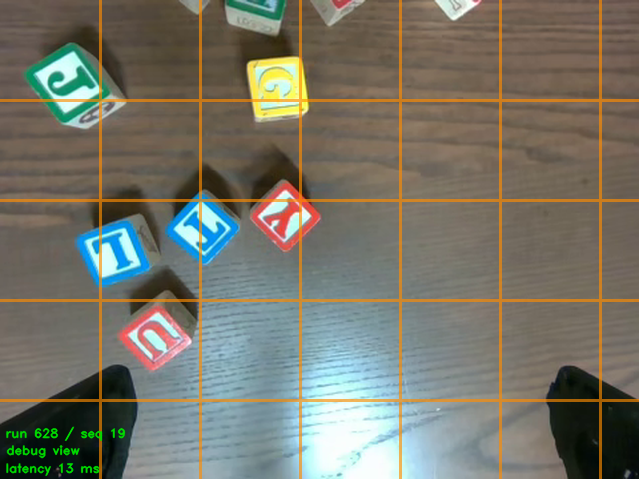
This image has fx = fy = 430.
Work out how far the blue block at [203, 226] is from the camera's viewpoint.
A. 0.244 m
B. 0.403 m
A. 0.244 m
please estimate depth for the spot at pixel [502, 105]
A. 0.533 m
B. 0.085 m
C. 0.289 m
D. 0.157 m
C. 0.289 m
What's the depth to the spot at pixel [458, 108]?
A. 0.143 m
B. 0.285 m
B. 0.285 m
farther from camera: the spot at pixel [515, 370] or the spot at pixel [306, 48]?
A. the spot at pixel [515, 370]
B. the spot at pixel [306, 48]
A. the spot at pixel [515, 370]
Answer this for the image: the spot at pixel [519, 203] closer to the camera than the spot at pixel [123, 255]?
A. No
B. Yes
A. No
